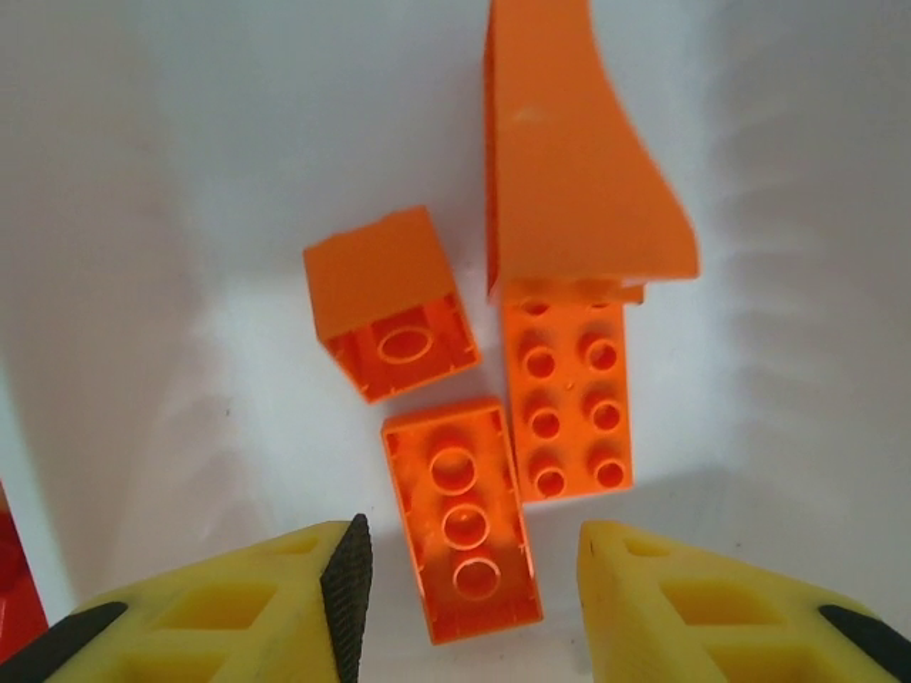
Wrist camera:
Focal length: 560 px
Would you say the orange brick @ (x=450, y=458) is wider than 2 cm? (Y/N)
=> Y
